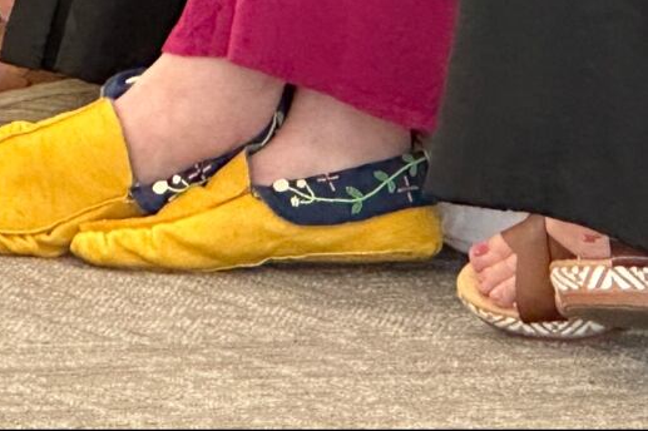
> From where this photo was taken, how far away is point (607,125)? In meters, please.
1.56 metres
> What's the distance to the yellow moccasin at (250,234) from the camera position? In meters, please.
1.77 metres
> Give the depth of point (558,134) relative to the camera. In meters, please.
1.57 metres
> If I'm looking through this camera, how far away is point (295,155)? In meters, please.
1.78 metres
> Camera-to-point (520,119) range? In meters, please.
1.57 metres
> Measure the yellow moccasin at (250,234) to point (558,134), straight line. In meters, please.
0.27 metres
